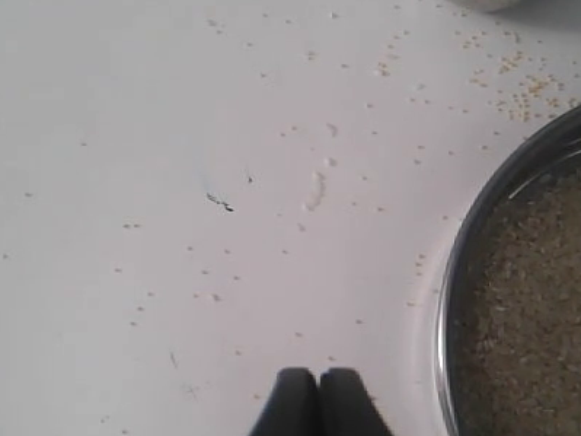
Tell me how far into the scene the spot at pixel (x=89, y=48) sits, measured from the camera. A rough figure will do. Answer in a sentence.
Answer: The spot at pixel (x=89, y=48) lies at roughly 349 millimeters from the camera.
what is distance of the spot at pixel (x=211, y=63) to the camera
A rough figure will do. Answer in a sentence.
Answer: From the lens, the spot at pixel (x=211, y=63) is about 343 millimeters away.
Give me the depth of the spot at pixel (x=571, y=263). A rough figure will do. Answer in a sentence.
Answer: The z-distance from the camera to the spot at pixel (x=571, y=263) is 292 millimeters.
